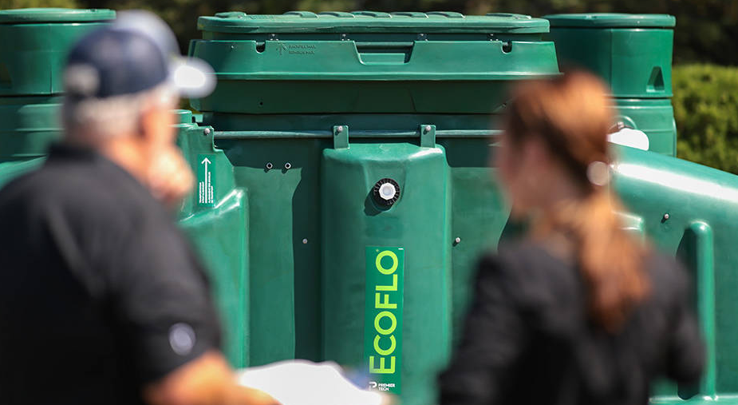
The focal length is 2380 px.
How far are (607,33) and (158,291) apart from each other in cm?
753

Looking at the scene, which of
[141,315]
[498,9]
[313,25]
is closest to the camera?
[141,315]

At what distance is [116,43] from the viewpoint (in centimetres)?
402

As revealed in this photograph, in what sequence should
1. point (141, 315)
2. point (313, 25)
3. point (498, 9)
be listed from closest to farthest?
point (141, 315)
point (313, 25)
point (498, 9)

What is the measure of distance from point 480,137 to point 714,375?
1270mm

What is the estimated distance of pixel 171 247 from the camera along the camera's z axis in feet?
12.7

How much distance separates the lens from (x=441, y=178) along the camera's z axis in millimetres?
8196

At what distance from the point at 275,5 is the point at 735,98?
50.1 feet

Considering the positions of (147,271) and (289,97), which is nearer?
(147,271)

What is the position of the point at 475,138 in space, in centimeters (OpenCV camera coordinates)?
(37, -22, 827)

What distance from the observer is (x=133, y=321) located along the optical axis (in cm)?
379

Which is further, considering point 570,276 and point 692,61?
point 692,61

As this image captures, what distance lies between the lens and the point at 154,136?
4.14m

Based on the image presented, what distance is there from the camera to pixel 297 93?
8.16 meters

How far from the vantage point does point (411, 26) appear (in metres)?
8.16

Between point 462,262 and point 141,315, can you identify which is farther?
point 462,262

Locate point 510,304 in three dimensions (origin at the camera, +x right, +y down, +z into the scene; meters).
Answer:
(0.24, 0.17, 3.97)

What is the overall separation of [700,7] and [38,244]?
34374 mm

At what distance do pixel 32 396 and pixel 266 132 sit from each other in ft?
13.8

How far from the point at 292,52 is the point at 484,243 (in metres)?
0.97

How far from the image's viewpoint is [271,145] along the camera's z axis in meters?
8.23

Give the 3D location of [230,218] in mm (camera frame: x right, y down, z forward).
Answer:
(-472, 54, 8100)

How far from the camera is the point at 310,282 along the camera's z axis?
8.31 metres
